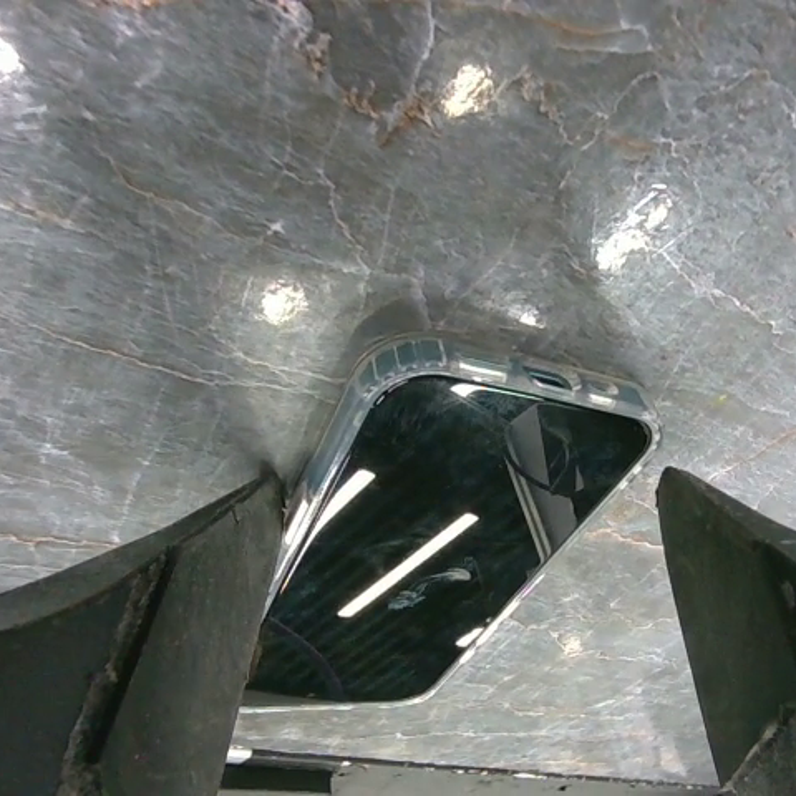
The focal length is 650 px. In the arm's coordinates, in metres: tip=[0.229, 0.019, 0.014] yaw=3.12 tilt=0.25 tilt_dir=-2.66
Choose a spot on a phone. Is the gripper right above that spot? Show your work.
Phone: at (465, 460)
Spot straight below the gripper: (469, 481)
Gap right in the image ≈ -0.001 m
Gap up in the image ≈ 0.010 m
Image right, in the arm's axes = (cos(yaw), sin(yaw)) = (cos(3.12), sin(3.12)) = (-1.000, 0.022)
Image up, in the arm's axes = (-sin(yaw), cos(yaw)) = (-0.022, -1.000)
Move = gap right × image right + gap up × image up = -0.001 × (-1.000, 0.022) + 0.010 × (-0.022, -1.000) = (0.001, -0.010) m
New position = tip + move = (0.229, 0.019) + (0.001, -0.010) = (0.230, 0.009) m
Length of the move = √(0.001² + (-0.010)²) = 0.010 m
Lined up (within 0.02 m)? 0.010 < 0.02, so yes
